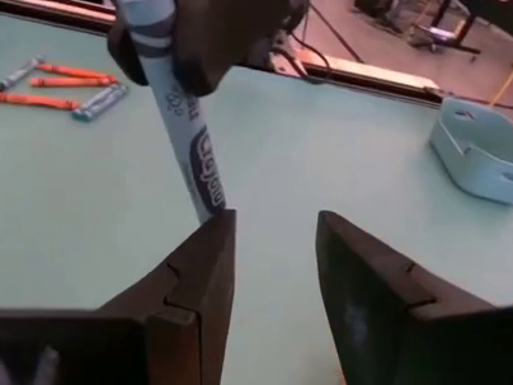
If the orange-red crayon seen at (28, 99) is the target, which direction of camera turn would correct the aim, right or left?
left
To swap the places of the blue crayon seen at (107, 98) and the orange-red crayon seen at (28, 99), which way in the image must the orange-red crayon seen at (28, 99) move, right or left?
right
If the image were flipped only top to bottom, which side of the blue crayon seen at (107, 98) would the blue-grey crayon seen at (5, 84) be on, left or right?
left
